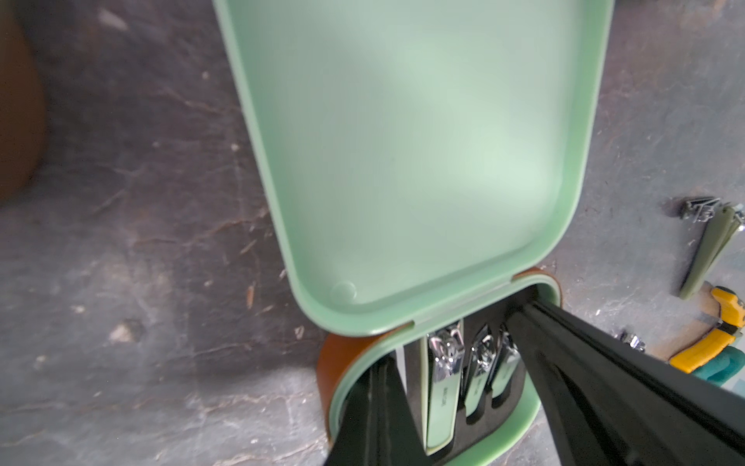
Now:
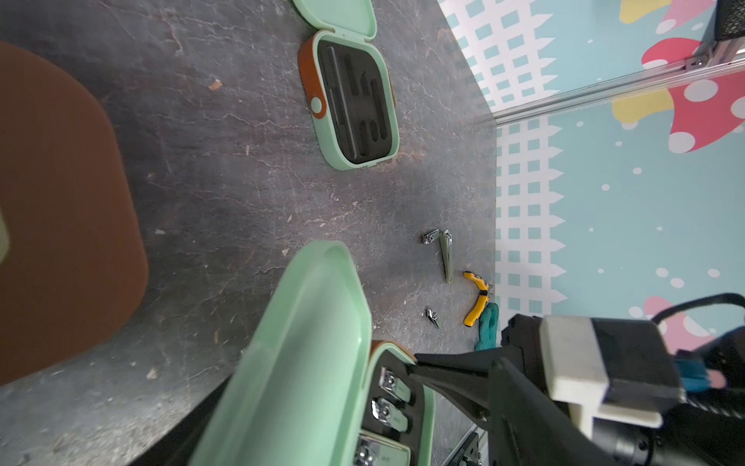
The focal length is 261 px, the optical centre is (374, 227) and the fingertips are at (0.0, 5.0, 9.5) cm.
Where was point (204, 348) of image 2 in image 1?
[224, 310]
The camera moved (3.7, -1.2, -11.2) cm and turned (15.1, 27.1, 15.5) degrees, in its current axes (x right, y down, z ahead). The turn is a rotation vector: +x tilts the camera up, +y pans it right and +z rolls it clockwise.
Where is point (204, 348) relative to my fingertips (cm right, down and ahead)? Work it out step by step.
In image 1: (224, 310)
Lens distortion: small
Corrected for the turn = (224, 310) rotated by (-15.1, -27.1, -15.5) degrees = (-26, 585)
Disparity in y = 585 - 348 = 237 px
Pixels from centre = 585 - 227 = 358 px
Depth = (focal length × move down - pixels from centre × move ahead) / disparity = (261 × (-1.2) - 358 × (-11.2)) / 237 = (-313.2 - (-4009.6)) / 237 = 3696.4 / 237 = 15.6 cm
Right of the camera ≈ -10.2 cm
Down from the camera ≈ 6.8 cm
Offset = (right, down, depth) - fingertips = (-10.2, 6.8, 15.6) - (0.0, 5.0, 9.5) = (-10.2, 1.8, 6.1) cm
Between the fingers? no
